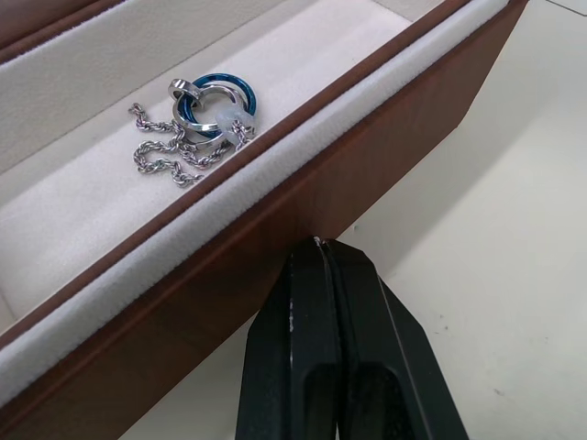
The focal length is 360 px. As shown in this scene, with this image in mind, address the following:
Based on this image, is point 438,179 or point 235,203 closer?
point 235,203

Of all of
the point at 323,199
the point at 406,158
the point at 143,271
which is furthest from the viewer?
the point at 406,158

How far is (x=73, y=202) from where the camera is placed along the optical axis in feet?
0.425

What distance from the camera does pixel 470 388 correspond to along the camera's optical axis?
9.8 cm

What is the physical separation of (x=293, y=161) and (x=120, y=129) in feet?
0.337

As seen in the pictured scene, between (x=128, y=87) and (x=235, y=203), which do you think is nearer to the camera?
(x=235, y=203)

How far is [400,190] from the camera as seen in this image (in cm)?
12.9

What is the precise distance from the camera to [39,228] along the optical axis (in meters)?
0.126

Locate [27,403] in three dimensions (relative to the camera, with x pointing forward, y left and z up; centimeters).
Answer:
(6.0, 4.5, -3.2)

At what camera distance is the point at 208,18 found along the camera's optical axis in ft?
0.497

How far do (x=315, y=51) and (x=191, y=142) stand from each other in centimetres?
6.9

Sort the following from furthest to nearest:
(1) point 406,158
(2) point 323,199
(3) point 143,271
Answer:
(1) point 406,158
(2) point 323,199
(3) point 143,271

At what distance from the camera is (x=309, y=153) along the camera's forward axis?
2.82 inches

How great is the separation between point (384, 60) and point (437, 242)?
6.7 centimetres

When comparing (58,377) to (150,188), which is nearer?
(58,377)

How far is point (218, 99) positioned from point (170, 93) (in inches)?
0.79

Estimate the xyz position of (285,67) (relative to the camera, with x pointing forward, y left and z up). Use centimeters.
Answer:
(15.3, 0.4, 6.4)

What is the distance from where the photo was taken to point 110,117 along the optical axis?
5.72 inches

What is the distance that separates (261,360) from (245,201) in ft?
0.094

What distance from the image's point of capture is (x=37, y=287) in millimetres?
116

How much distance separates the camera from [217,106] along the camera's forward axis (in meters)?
0.145

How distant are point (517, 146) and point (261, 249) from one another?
0.115m

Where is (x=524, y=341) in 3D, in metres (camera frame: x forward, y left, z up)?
(0.103, -0.067, -0.036)
